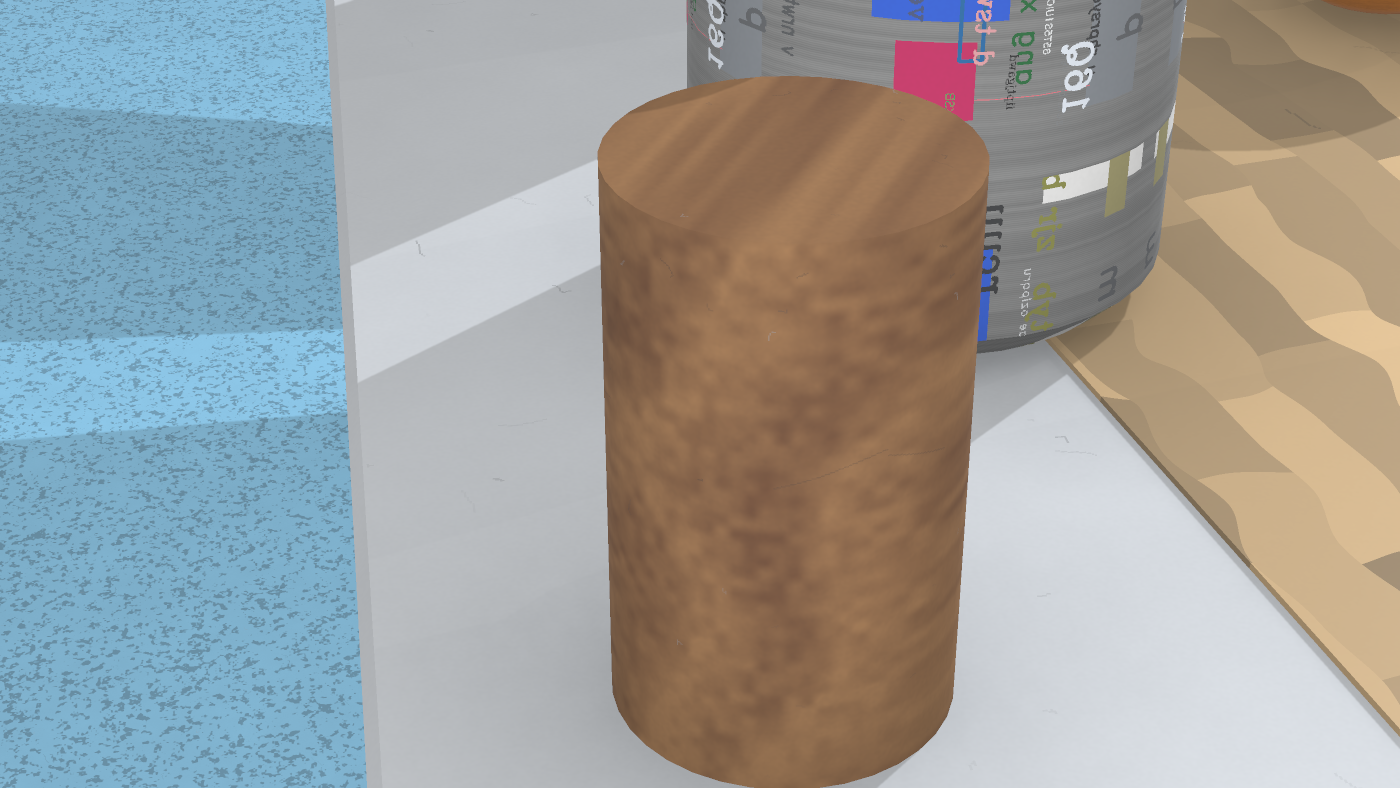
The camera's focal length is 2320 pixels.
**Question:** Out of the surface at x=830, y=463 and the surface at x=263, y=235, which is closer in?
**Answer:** surface at x=830, y=463

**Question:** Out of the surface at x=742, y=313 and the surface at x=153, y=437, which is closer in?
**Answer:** surface at x=742, y=313

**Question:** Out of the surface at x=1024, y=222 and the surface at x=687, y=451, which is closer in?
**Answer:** surface at x=687, y=451

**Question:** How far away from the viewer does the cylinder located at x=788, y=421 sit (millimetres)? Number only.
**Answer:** 264

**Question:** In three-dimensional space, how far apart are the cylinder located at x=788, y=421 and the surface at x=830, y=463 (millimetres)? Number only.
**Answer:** 8

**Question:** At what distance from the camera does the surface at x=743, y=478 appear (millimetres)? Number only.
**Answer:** 269

